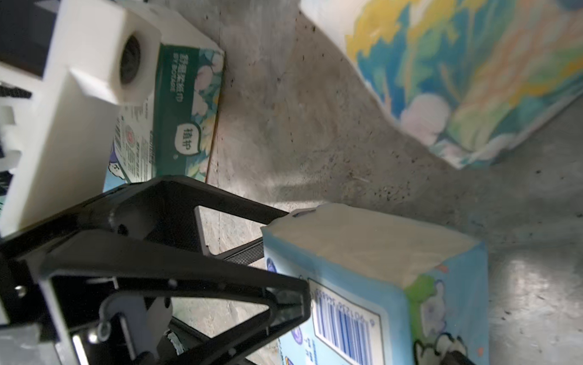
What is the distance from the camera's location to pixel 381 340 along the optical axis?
86 mm

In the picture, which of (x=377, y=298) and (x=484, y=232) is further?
(x=484, y=232)

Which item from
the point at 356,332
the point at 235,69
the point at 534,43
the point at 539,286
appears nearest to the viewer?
the point at 534,43

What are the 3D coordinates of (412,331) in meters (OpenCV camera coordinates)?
(0.035, 0.040, 0.080)

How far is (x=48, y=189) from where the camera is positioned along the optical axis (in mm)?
106

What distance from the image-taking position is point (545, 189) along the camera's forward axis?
0.374 feet

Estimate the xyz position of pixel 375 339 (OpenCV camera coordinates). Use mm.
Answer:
(27, 47, 88)

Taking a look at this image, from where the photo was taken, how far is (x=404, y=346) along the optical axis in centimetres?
8.0

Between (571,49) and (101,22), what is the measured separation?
0.135 metres

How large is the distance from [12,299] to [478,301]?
153 millimetres

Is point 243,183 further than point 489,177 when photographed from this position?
Yes

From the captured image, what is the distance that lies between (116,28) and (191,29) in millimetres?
152

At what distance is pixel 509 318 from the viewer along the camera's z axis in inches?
5.01

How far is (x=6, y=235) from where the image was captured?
0.309 ft

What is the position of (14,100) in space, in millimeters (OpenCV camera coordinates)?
(-96, -26, 102)

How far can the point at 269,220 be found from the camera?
17.0cm

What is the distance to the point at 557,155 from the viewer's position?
11.0 centimetres

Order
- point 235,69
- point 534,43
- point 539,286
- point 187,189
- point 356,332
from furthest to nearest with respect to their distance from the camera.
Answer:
point 235,69, point 187,189, point 539,286, point 356,332, point 534,43

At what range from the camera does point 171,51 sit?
0.638 feet

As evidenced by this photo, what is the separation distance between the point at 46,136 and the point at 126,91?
30 mm

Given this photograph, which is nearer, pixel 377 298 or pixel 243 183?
pixel 377 298

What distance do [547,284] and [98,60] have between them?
19.2 cm
